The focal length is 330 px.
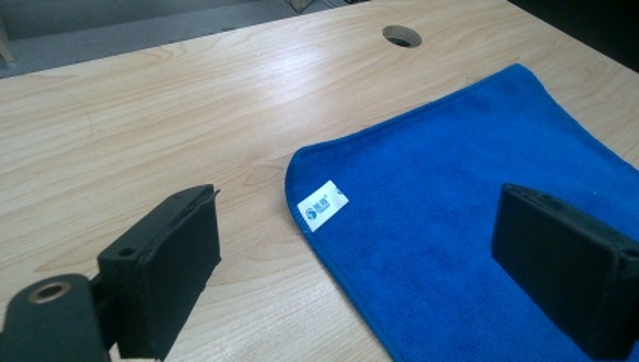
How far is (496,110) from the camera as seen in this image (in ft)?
1.056

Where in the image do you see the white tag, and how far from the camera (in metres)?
[324, 205], 0.229 metres

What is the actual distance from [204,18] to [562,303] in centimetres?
157.4

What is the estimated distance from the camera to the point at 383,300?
0.196 m

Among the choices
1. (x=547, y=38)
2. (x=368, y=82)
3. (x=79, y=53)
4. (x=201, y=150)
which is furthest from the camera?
(x=79, y=53)

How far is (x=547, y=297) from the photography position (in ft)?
0.257

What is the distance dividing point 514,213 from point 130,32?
151.0 cm

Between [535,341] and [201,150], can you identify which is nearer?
[535,341]

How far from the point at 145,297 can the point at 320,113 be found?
9.59 inches

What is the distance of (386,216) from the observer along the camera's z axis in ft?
0.759

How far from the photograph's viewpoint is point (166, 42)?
1.237 meters

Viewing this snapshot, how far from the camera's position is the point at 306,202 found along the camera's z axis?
22.7cm

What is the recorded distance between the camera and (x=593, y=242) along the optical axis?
0.216 ft

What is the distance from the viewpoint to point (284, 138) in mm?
265

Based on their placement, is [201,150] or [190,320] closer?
[190,320]

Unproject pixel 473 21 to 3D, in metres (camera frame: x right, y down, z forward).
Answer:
(0.211, -0.218, 0.445)

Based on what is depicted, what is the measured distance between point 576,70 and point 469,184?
0.940 ft

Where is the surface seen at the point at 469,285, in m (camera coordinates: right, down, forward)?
(0.096, 0.067, 0.209)
